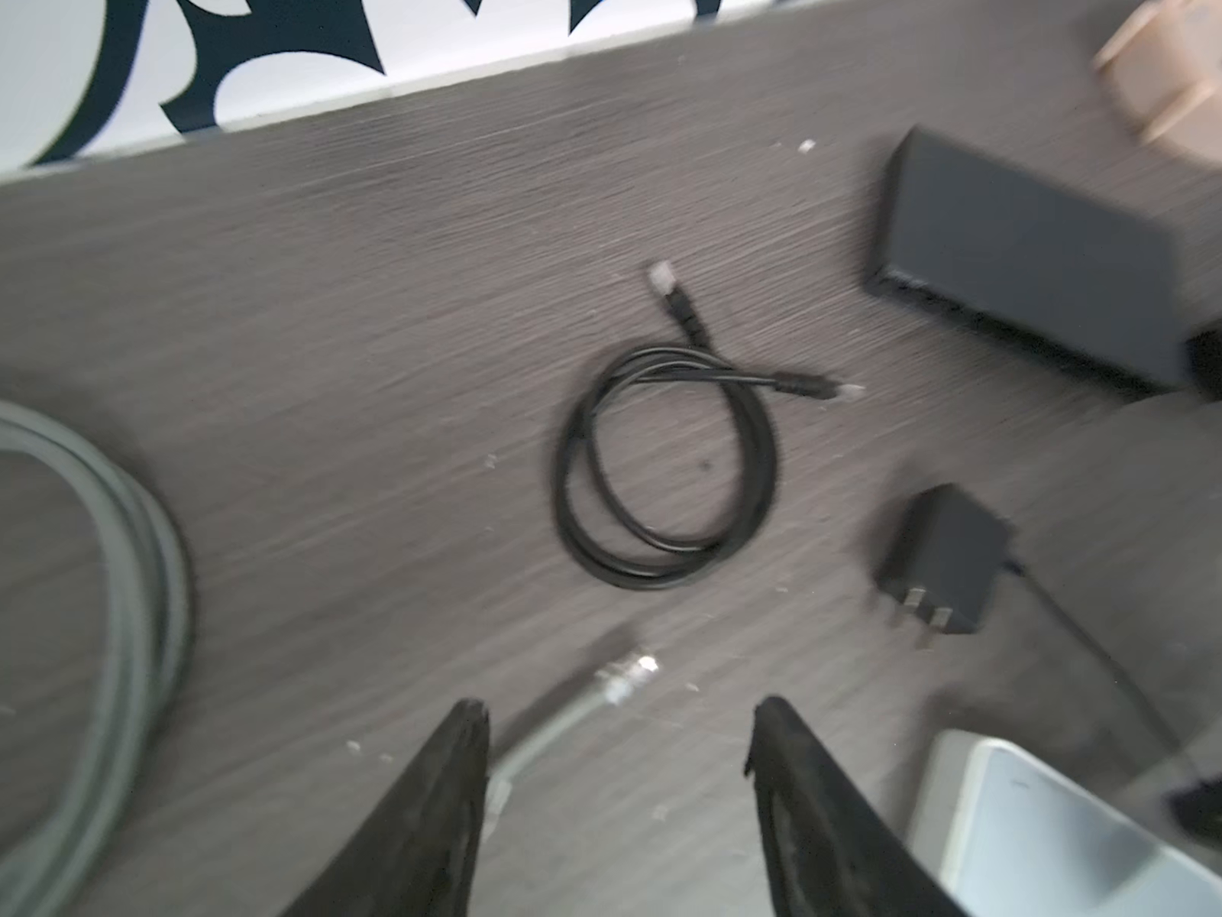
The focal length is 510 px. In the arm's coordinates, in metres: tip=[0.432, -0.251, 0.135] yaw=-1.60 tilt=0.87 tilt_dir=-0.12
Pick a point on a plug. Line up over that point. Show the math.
Plug: at (946, 555)
Spot straight below the gripper: (579, 700)
Gap right in the image ≈ 0.151 m
Gap up in the image ≈ 0.050 m
Image right, in the arm's axes = (cos(yaw), sin(yaw)) = (cos(-1.60), sin(-1.60)) = (-0.029, -1.000)
Image up, in the arm's axes = (-sin(yaw), cos(yaw)) = (1.000, -0.029)
Move = gap right × image right + gap up × image up = 0.151 × (-0.029, -1.000) + 0.050 × (1.000, -0.029) = (0.046, -0.152) m
New position = tip + move = (0.432, -0.251) + (0.046, -0.152) = (0.478, -0.403) m
Length of the move = √(0.046² + (-0.152)²) = 0.159 m
Lined up already (within 0.02 m)? 0.159 ≥ 0.02, so no
